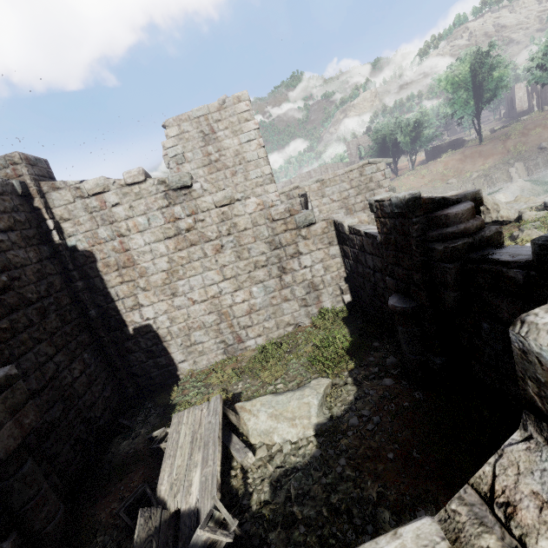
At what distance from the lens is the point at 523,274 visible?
338 cm

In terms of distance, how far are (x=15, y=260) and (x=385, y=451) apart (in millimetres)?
9366

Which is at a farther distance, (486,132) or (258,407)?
(486,132)

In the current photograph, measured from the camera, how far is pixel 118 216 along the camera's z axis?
880 centimetres

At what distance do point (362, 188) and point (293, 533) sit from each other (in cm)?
1411

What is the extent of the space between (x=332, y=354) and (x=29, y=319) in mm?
7626

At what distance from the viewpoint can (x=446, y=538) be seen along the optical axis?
4.27 ft

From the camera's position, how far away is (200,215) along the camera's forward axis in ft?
29.8

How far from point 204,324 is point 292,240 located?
13.9ft

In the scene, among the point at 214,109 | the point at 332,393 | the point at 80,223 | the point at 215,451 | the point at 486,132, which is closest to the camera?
the point at 215,451

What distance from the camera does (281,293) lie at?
9956 mm

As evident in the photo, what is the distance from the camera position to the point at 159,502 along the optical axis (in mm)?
5129

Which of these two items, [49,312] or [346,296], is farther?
[346,296]

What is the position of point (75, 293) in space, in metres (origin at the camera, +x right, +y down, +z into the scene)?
(-6.29, 0.60, 8.80)

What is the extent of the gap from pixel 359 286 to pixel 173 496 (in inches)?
284

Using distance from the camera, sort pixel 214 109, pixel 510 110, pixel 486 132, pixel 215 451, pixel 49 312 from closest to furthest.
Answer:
1. pixel 215 451
2. pixel 49 312
3. pixel 214 109
4. pixel 486 132
5. pixel 510 110

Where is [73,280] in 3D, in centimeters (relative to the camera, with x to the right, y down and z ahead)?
(-629, 19, 872)

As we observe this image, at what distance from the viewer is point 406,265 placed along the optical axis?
5.25 metres

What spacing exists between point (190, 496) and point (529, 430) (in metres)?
5.42

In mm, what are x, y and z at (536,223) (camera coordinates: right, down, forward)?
(9846, -1891, 10403)

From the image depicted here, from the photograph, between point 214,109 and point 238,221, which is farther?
point 214,109

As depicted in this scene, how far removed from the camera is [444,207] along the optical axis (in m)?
4.66

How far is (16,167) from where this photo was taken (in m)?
8.00
